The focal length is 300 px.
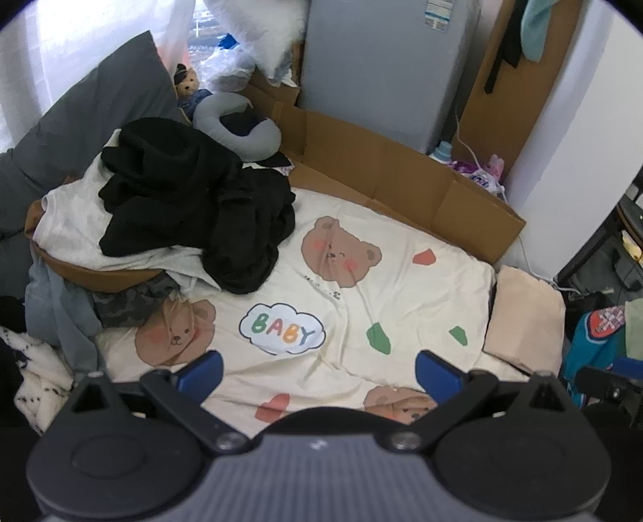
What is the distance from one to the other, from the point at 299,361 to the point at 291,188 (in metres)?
0.547

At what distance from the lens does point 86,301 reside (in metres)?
0.465

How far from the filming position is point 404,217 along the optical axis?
2.921ft

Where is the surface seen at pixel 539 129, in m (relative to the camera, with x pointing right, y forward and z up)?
(0.688, 0.662, 0.456)

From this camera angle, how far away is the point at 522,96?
0.665 meters

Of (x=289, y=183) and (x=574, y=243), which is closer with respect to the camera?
(x=574, y=243)

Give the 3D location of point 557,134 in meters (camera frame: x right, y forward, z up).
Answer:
(0.597, 0.504, 0.352)

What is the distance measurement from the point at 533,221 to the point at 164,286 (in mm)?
941

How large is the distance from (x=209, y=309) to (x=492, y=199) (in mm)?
778

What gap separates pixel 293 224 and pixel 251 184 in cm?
15.5

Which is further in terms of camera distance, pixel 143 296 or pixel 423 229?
pixel 423 229

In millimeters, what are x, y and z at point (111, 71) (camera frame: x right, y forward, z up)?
(-566, 495, 544)

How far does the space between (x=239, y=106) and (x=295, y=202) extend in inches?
15.46

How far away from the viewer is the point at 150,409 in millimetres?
76

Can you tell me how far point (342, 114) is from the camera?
0.835 meters

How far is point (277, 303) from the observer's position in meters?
0.653

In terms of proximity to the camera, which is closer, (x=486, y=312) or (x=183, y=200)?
(x=183, y=200)

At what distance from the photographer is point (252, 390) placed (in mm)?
521

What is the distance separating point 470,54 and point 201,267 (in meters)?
1.069

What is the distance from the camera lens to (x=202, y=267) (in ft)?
2.082

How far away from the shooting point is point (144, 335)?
1.791 feet
